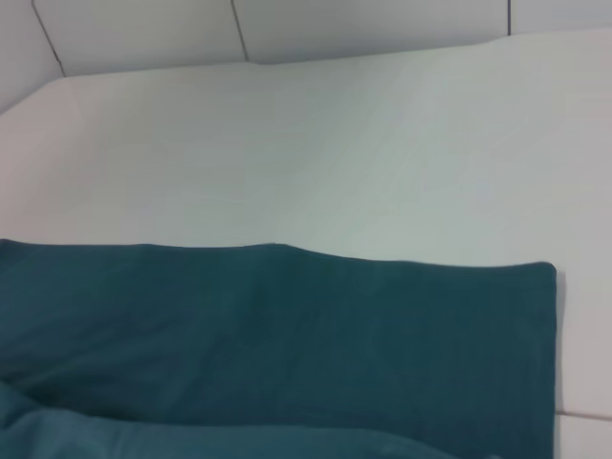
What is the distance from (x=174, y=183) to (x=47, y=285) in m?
0.177

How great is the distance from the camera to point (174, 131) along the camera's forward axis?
771 millimetres

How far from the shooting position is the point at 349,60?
32.95 inches

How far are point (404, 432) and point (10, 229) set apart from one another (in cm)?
51.2

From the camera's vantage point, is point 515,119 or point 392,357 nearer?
point 392,357

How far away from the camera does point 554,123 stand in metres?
0.571

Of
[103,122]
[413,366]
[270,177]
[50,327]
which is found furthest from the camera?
[103,122]

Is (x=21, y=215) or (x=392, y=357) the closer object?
(x=392, y=357)

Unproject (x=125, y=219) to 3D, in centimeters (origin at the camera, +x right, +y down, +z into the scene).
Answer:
(-19.4, -1.2, 60.4)

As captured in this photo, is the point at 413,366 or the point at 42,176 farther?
the point at 42,176

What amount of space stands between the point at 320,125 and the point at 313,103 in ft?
0.229

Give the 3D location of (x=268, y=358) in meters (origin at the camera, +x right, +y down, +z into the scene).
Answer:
(-0.030, 0.087, 0.397)

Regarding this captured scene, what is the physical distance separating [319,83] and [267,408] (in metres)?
0.533

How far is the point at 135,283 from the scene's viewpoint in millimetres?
505

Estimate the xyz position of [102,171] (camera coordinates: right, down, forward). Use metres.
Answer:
(-0.257, -0.073, 0.716)

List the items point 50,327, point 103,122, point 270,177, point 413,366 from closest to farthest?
1. point 413,366
2. point 50,327
3. point 270,177
4. point 103,122

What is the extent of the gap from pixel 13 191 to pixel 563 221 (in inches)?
24.80

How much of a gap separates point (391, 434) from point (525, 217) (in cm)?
22.6

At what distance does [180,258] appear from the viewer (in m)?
0.521

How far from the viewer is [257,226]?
539mm

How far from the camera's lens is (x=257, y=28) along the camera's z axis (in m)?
0.855

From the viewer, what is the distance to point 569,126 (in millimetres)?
560

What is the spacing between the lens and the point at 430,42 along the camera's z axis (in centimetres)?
77.5
